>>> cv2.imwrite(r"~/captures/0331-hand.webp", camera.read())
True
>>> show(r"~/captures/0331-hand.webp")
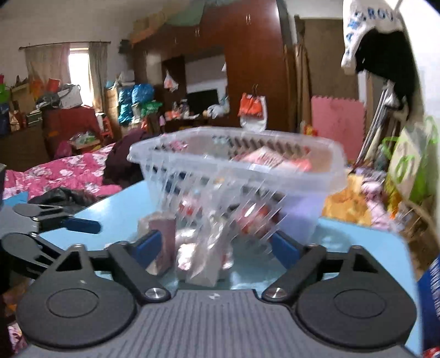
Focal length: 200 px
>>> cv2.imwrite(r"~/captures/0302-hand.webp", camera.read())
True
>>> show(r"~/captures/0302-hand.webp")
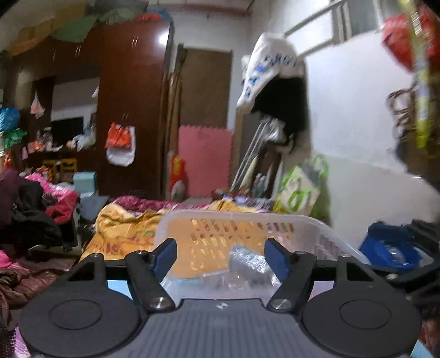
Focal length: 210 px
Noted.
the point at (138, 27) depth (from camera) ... 164cm.
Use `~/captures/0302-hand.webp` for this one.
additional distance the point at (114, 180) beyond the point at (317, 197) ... 128cm.
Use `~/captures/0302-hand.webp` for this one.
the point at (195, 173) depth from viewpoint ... 275cm.
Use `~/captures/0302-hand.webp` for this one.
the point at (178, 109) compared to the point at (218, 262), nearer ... The point at (218, 262).
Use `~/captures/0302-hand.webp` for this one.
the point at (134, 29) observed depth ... 163cm.
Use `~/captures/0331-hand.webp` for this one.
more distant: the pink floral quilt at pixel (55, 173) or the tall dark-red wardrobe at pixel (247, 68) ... The tall dark-red wardrobe.
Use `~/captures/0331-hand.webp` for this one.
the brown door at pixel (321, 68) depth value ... 210cm.
